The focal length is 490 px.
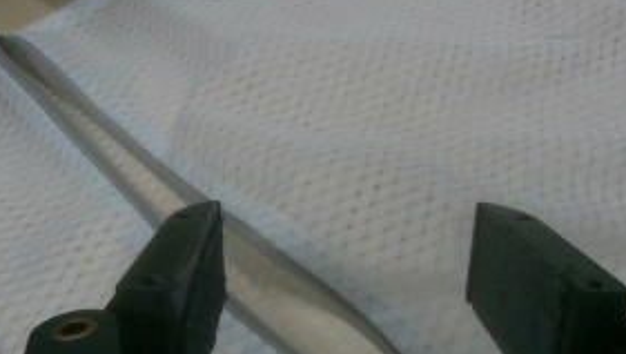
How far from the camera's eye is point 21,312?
18.1 cm

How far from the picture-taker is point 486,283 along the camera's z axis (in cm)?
9.8

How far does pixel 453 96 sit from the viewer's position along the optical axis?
0.229 metres

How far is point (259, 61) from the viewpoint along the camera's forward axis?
24.9cm

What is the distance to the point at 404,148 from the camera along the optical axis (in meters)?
0.213

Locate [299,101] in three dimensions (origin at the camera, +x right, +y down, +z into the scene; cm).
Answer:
(-0.6, -3.6, 23.2)

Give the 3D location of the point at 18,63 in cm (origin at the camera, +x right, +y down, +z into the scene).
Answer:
(-15.7, -6.1, 25.7)

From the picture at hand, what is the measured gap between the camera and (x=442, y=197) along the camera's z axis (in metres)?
0.197

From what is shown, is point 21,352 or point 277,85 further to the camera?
point 277,85

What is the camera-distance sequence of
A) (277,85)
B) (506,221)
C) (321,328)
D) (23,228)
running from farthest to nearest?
(277,85) → (23,228) → (321,328) → (506,221)

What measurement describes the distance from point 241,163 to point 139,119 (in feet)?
0.198

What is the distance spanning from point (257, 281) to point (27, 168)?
12.7 centimetres

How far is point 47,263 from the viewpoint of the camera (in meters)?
0.192

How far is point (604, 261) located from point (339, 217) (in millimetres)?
100

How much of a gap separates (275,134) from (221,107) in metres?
0.032

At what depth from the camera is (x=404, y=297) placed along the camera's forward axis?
0.174 m

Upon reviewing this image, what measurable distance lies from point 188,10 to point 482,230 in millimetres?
226

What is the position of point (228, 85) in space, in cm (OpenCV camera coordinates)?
(-4.2, -4.5, 24.0)

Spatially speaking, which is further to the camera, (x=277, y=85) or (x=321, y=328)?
(x=277, y=85)

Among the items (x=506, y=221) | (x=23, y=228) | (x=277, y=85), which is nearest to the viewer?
(x=506, y=221)

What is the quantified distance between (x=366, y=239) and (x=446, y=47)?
11.6cm

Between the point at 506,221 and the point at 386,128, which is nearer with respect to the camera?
the point at 506,221

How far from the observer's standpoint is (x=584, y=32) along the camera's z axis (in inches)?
9.71
